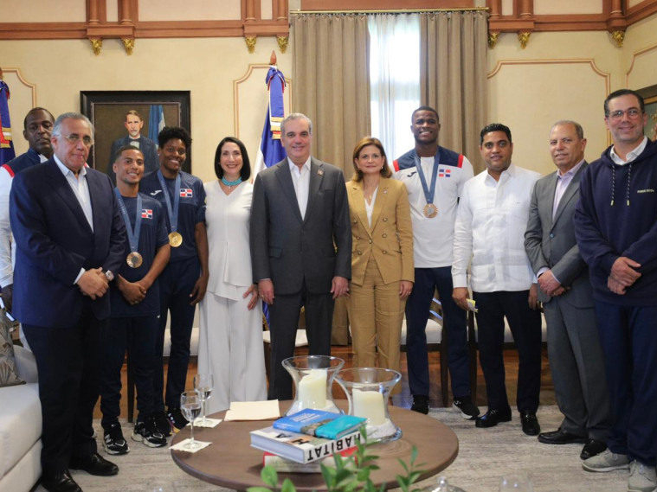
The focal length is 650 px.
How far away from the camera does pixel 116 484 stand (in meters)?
2.93

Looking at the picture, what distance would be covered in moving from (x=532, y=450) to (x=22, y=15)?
558 cm

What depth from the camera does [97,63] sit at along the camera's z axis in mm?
5919

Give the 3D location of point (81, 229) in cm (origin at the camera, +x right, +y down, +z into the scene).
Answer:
(-107, -7, 282)

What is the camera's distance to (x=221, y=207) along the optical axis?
3.65 metres

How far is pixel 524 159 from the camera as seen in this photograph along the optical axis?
609 cm

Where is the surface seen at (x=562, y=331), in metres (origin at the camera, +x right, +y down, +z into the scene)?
(1.22, 0.45, 3.39)

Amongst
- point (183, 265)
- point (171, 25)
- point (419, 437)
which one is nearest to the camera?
point (419, 437)

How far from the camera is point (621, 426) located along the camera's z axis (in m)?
2.96

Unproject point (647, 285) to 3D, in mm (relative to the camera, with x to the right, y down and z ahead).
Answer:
(1360, 170, 2773)

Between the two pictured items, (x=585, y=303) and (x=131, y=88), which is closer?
(x=585, y=303)

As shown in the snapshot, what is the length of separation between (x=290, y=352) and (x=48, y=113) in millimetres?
1925

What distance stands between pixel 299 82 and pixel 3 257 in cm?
333

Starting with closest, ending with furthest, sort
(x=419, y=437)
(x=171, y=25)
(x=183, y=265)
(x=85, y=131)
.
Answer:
(x=419, y=437), (x=85, y=131), (x=183, y=265), (x=171, y=25)

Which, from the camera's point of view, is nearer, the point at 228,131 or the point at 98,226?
the point at 98,226

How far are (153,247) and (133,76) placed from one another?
3044mm

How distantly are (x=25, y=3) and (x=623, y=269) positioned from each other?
220 inches

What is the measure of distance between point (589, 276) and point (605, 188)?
16.4 inches

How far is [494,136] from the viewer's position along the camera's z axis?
11.9ft

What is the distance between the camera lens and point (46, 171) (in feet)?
9.11

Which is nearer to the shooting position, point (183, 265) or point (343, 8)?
point (183, 265)

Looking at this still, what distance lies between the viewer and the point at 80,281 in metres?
2.76

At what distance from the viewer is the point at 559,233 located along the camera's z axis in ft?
10.9
